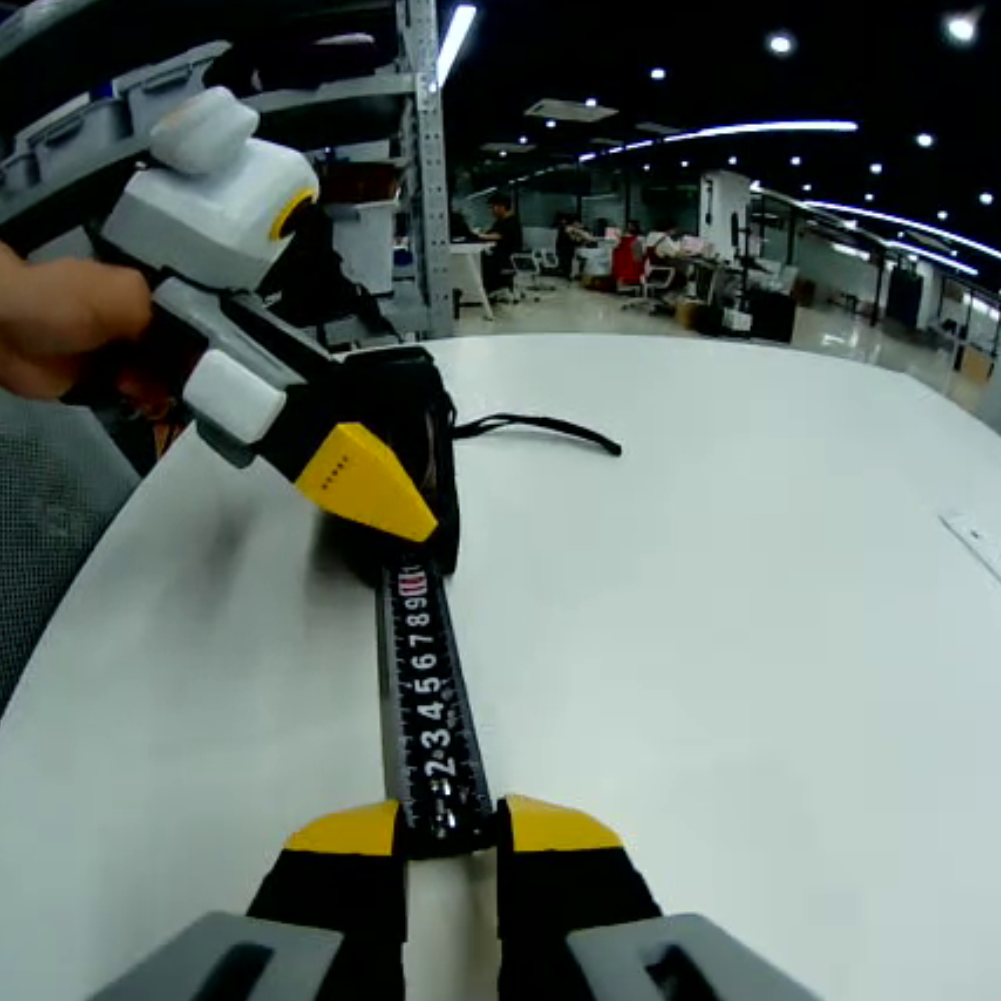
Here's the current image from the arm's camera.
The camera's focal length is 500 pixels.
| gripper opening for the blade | 26 mm. |
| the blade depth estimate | 148 mm. |
